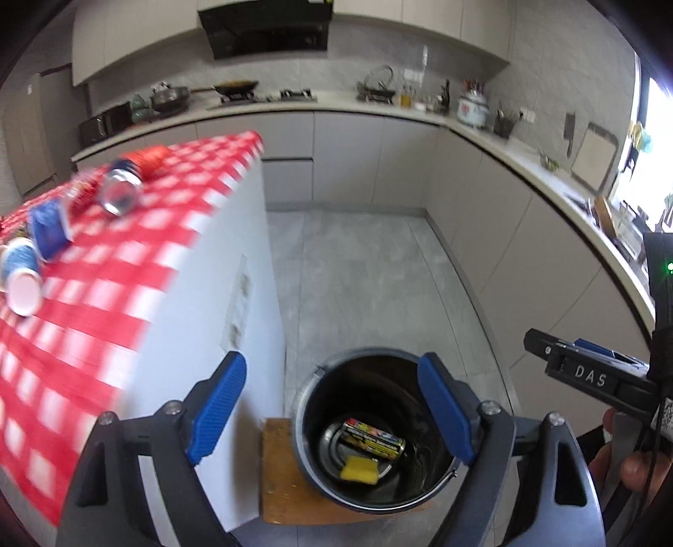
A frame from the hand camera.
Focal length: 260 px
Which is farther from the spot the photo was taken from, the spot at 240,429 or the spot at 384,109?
spot at 384,109
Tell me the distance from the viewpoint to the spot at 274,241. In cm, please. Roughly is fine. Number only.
161
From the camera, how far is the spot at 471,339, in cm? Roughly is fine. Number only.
118
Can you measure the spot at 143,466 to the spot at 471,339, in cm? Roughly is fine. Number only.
139
